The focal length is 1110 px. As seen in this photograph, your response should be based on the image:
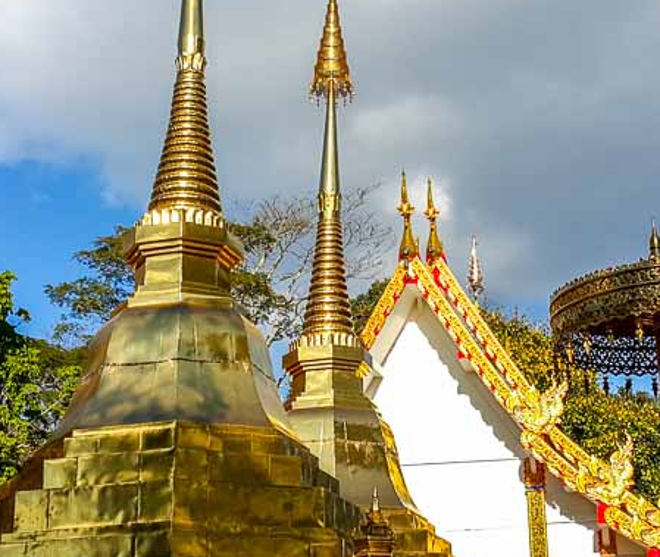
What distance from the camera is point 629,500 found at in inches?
542

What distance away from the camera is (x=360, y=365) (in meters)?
12.9

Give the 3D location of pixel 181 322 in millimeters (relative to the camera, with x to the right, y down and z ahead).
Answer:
(-1192, 352, 9021)

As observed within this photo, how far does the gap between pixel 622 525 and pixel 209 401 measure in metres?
7.10

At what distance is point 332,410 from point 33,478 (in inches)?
175

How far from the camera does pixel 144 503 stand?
7.74m

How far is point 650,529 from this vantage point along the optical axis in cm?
1356

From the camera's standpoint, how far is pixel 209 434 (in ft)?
26.8

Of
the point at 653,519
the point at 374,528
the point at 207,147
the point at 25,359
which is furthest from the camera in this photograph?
the point at 25,359

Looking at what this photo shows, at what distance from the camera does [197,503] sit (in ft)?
25.5

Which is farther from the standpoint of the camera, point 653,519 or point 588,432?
point 588,432

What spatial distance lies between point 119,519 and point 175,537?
47 cm

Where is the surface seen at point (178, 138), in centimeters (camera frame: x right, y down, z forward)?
(-135, -125, 997)

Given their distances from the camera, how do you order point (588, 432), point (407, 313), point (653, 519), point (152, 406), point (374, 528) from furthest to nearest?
point (588, 432)
point (407, 313)
point (653, 519)
point (152, 406)
point (374, 528)

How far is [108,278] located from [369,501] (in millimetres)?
18060

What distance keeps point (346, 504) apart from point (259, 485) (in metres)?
1.19

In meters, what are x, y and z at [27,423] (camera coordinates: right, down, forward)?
(-4.79, 2.30, 17.92)

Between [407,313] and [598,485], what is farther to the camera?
[407,313]

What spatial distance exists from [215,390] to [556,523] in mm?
7233

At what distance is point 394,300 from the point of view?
1599 cm

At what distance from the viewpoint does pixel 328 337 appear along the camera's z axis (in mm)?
12794

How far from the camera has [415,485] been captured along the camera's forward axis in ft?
50.1

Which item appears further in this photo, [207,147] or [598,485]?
[598,485]
